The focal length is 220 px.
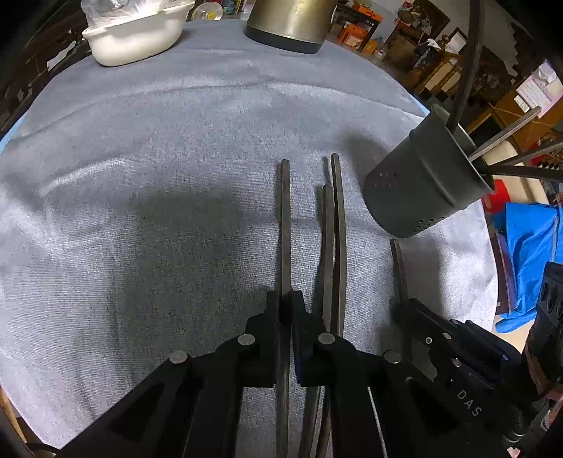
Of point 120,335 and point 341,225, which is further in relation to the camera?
point 341,225

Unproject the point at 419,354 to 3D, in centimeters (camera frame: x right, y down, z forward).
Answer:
(11.9, 9.7, 14.0)

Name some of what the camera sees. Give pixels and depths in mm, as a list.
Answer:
- tabletop (147, 148): 134 mm

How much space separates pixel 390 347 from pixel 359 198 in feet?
0.413

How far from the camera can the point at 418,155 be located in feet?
0.374

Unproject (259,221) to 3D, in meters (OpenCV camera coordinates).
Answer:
(-0.014, -0.014, 0.140)

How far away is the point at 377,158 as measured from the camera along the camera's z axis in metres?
0.207

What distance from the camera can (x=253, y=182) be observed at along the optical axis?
149mm

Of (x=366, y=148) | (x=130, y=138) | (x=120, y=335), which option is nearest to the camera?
(x=120, y=335)

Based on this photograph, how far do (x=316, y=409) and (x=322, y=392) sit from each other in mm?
13

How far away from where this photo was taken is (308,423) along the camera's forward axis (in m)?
0.102

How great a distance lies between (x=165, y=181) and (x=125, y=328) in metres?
0.099

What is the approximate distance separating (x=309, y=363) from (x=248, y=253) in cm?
7.8

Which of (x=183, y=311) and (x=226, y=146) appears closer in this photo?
(x=183, y=311)

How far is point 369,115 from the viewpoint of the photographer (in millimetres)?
243

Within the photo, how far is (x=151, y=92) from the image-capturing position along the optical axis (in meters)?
0.156

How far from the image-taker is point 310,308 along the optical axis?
13.0 centimetres

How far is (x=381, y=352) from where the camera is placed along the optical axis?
0.133 meters
